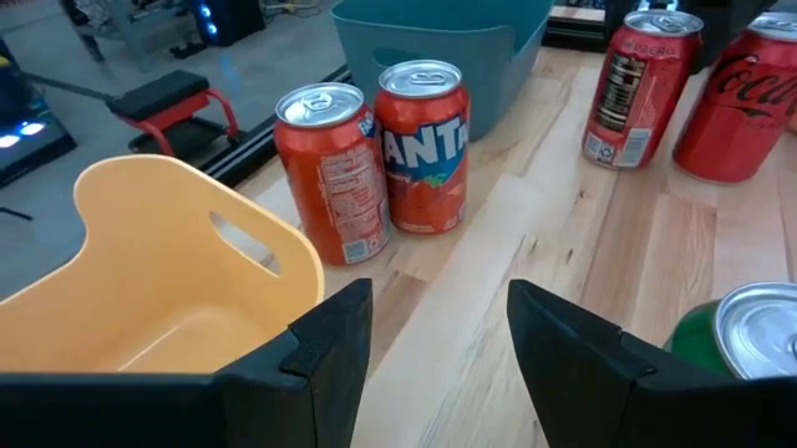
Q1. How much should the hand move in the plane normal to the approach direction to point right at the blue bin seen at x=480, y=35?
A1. You'd move 5.3 cm to the right and 9.2 cm up.

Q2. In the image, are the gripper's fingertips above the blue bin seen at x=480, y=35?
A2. No.

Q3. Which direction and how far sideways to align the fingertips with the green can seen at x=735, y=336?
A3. Something like 9.1 cm to the right.

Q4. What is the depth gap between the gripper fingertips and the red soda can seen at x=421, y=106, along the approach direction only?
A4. About 16.7 cm along the axis.

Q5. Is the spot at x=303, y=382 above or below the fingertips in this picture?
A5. The spot at x=303, y=382 appears below the fingertips in the picture.

